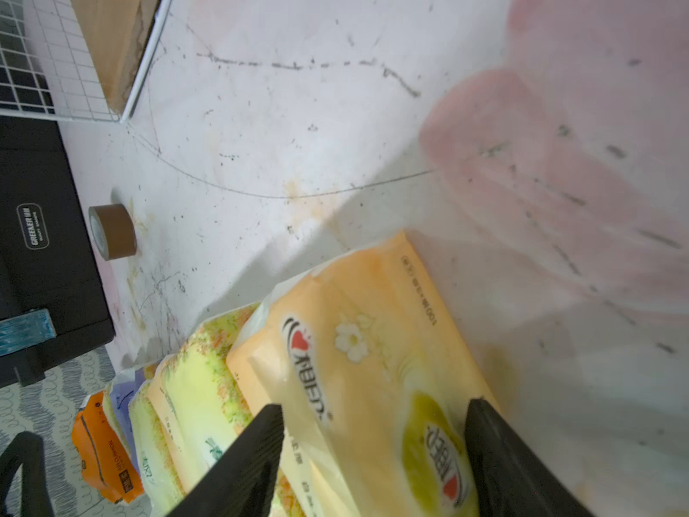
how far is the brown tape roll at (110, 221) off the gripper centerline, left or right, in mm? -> Left by 277mm
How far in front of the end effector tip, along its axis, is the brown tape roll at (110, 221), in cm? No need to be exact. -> About 22cm
